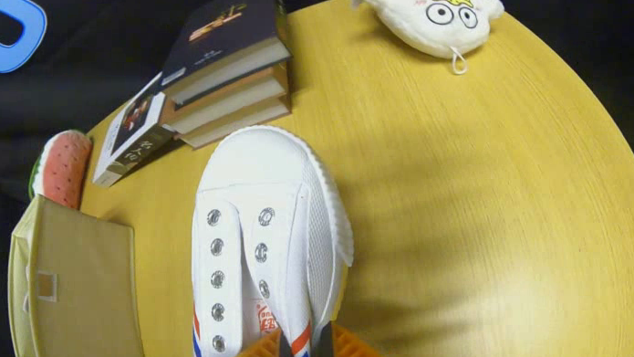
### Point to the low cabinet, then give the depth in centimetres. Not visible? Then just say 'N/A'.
N/A

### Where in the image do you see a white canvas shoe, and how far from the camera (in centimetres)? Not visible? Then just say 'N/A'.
x=265, y=236, 13.4 cm

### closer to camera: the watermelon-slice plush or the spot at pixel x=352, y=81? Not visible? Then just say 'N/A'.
It's the spot at pixel x=352, y=81.

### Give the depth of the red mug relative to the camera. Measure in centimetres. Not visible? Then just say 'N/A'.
N/A

